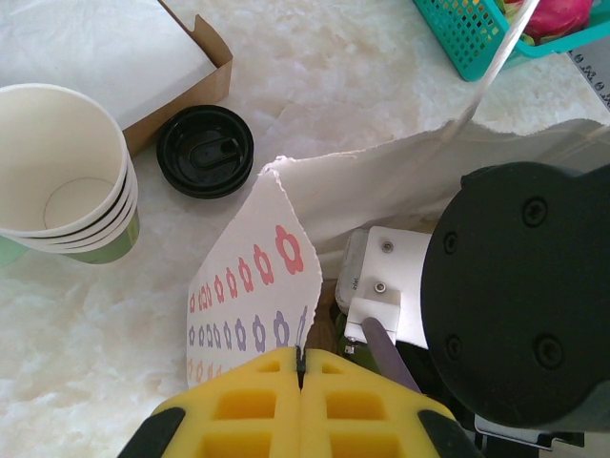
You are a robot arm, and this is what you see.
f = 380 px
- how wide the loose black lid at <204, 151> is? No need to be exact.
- around 9 centimeters
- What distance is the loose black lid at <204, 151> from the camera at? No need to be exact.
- around 37 centimeters
